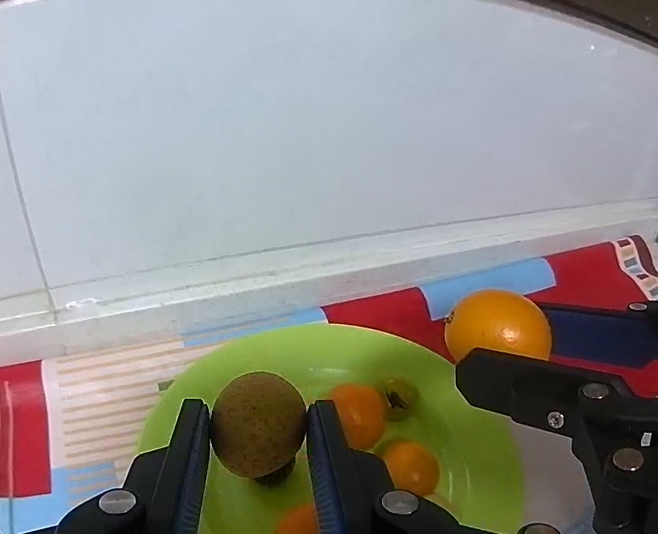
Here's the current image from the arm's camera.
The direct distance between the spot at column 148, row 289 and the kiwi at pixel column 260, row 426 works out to 22 cm.
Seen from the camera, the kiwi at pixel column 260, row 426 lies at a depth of 11 cm.
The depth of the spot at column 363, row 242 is 36 cm.
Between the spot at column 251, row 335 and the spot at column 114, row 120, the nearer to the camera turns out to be the spot at column 114, row 120.
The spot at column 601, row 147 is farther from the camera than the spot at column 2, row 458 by 20 cm.
